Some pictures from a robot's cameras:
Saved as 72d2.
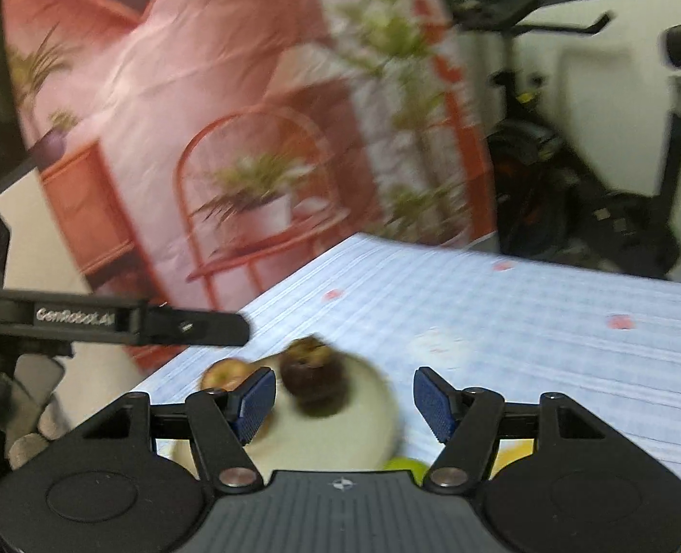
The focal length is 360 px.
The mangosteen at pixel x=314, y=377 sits 278 millimeters from the camera.
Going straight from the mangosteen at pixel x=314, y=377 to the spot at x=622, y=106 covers 1219 millimeters.
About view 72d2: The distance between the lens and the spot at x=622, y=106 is 783 millimeters.
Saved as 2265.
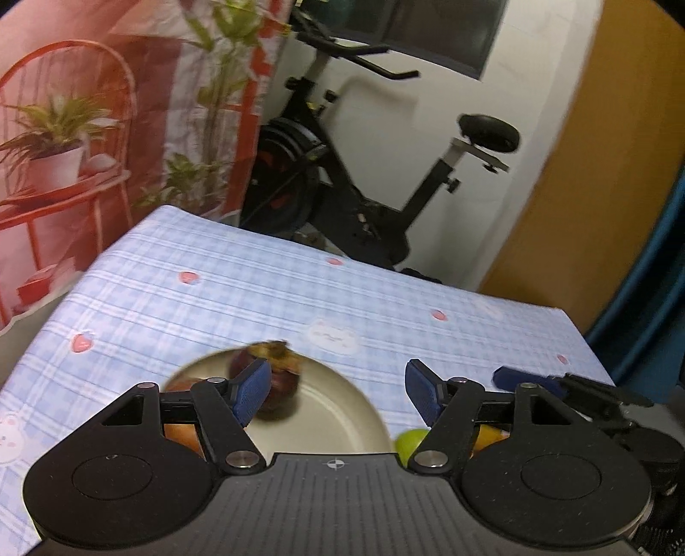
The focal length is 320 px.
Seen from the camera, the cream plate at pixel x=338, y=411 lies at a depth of 271 millimeters.
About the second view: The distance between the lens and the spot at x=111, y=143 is 550 millimeters.
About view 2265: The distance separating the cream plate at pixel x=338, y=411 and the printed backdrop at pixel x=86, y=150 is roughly 729 millimeters.
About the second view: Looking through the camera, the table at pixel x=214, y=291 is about 357 millimeters away.
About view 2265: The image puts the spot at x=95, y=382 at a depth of 211 millimeters.
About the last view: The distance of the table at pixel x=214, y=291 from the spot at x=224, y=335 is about 70 millimeters.
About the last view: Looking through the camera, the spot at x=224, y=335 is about 310 millimeters away.
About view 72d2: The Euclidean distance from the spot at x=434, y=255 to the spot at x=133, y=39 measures 846 millimeters.
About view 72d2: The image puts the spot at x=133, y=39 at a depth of 624 millimeters.
